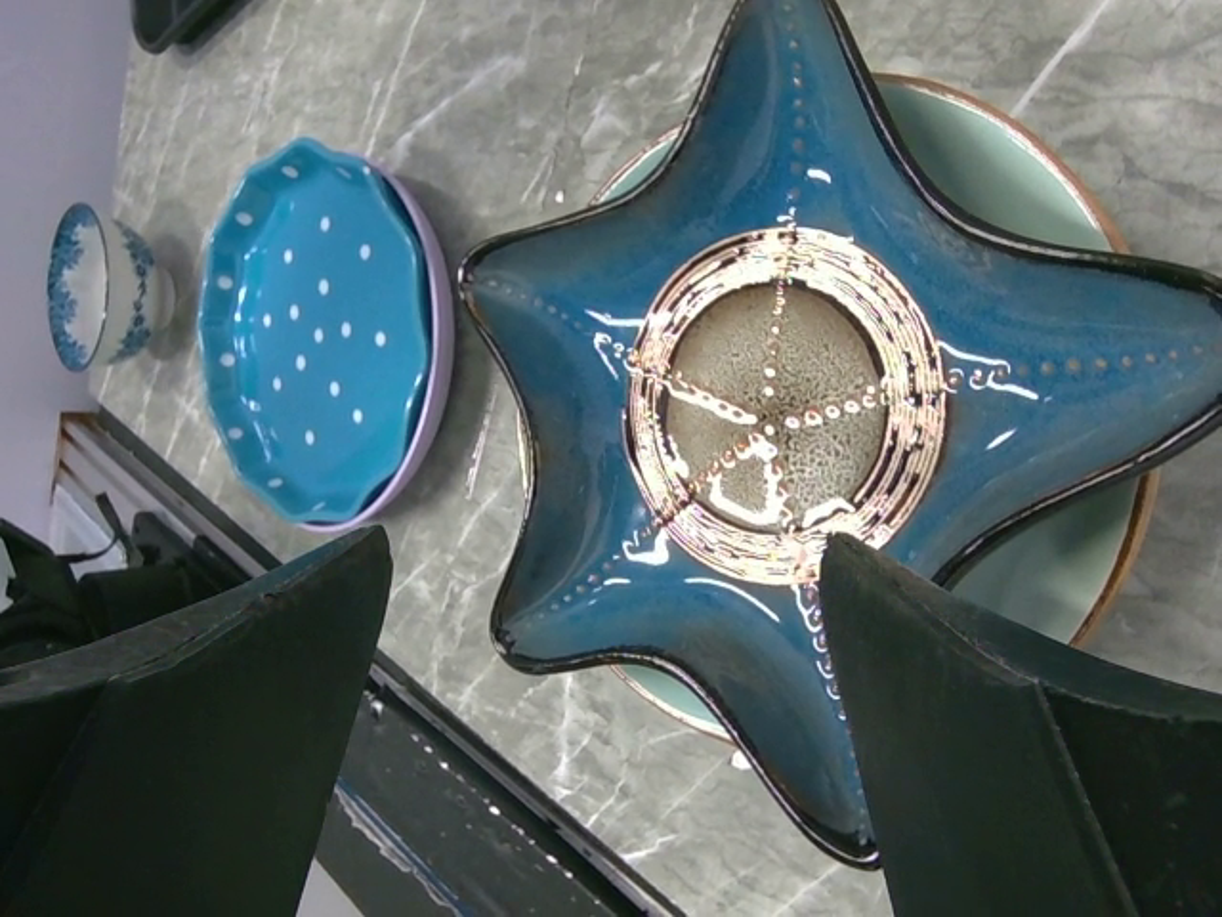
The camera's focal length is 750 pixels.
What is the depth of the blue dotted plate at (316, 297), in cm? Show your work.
Actual span: about 19.2 cm
Edges: (314, 142), (314, 520)
Span in the image = 520 - 142 = 378 px
Depth = focal length * actual span / span in the image = 750 * 19.2 / 378 = 38.1 cm
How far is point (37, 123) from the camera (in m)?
0.60
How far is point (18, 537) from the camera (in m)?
0.45
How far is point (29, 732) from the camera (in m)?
0.06
